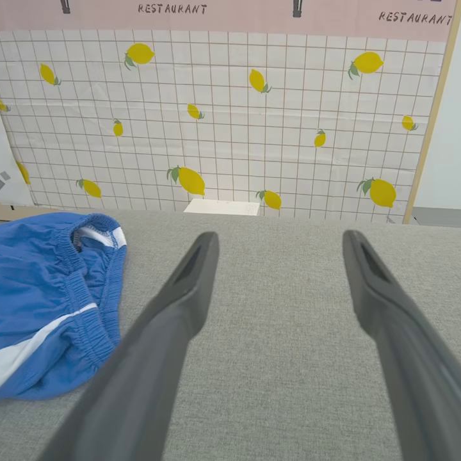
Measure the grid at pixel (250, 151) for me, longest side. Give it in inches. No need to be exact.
49
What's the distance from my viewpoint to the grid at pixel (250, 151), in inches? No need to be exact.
36
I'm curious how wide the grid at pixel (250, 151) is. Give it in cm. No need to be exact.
47
